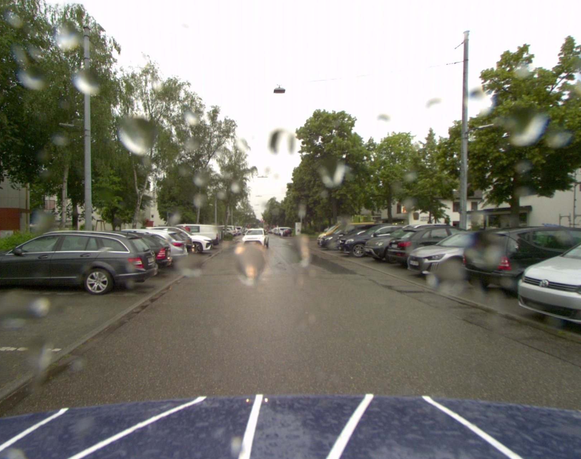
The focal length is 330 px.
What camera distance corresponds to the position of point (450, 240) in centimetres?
1141

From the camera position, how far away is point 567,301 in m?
5.44

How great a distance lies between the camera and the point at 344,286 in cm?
963

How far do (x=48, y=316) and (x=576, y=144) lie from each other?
23240 mm

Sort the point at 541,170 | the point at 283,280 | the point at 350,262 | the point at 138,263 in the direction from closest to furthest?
the point at 138,263
the point at 283,280
the point at 350,262
the point at 541,170

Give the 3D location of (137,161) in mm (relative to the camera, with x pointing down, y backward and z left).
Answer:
(-6462, -29627, 14597)

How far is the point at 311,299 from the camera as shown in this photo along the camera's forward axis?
7624 mm

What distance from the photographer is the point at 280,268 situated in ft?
43.9

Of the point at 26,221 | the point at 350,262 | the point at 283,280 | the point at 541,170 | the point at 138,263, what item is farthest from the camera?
the point at 26,221

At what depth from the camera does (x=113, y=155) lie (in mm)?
17257

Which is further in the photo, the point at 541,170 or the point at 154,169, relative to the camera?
the point at 154,169

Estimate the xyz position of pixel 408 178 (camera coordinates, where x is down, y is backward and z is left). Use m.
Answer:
(-4.50, -30.16, -10.30)

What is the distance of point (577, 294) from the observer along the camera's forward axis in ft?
17.2

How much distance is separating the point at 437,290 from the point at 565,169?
1432cm

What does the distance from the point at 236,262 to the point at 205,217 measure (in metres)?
64.2

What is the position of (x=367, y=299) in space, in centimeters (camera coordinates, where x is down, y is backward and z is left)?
(165, -787, -175)

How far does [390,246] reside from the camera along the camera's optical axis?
1365 cm

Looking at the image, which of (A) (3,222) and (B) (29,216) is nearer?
(A) (3,222)

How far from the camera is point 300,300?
7.47 metres

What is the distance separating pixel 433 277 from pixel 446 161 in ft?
42.3

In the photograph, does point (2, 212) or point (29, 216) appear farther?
point (29, 216)

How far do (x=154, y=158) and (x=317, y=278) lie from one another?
2828 centimetres

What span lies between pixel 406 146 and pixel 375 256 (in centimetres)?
2479
